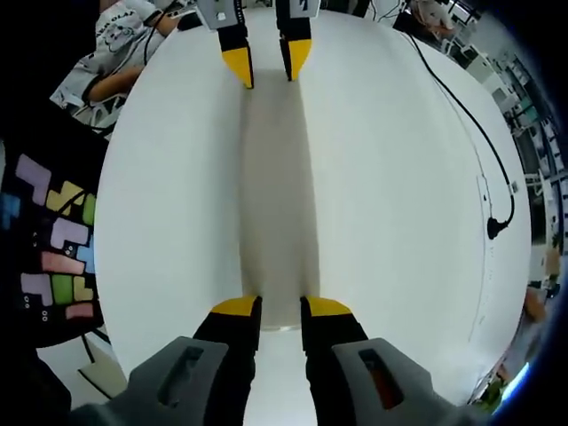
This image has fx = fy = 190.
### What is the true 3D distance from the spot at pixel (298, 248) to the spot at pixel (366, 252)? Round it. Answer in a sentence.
The spot at pixel (366, 252) lies at a distance from the spot at pixel (298, 248) of about 3 inches.

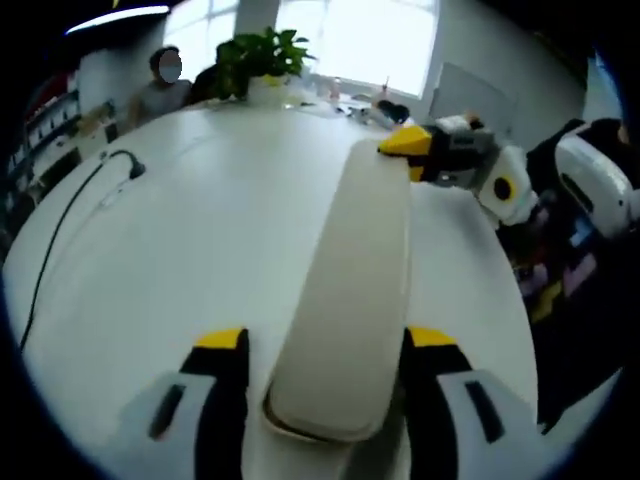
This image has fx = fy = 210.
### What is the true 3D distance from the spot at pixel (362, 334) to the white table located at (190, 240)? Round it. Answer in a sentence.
The white table located at (190, 240) lies at a distance from the spot at pixel (362, 334) of about 7 inches.

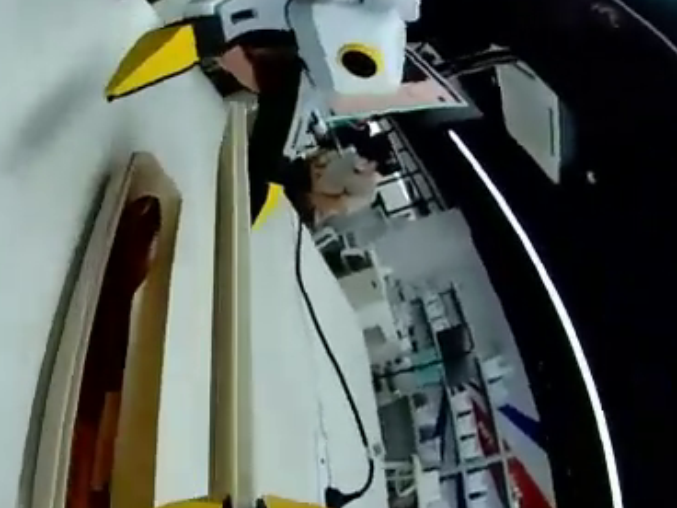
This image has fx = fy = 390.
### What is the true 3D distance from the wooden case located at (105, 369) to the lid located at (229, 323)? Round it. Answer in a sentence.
The lid located at (229, 323) lies at a distance from the wooden case located at (105, 369) of about 3 inches.

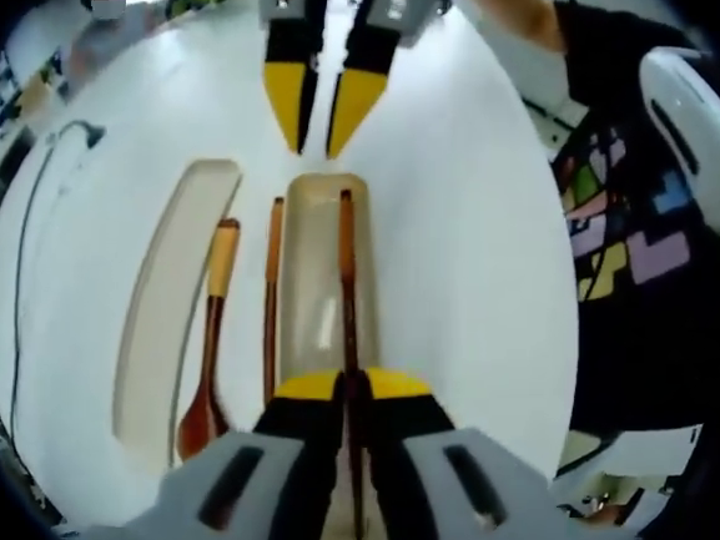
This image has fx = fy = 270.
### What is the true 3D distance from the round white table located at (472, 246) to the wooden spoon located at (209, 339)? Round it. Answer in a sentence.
The wooden spoon located at (209, 339) lies at a distance from the round white table located at (472, 246) of about 7 inches.

